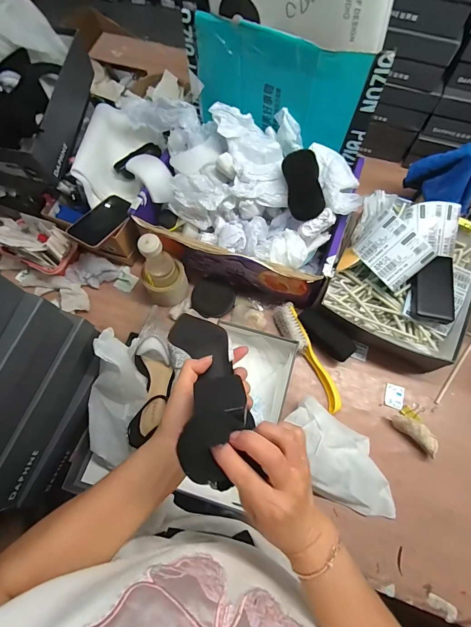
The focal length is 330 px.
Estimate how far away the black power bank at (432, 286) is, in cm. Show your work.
Edges: (438, 256), (438, 323)
Physical size ≈ 13.2 cm
Apparent size = 323 − 256 = 67 px
Distance from the camera = focal length × physical size / apparent size = 330 × 13.2 / 67 = 65.0 cm
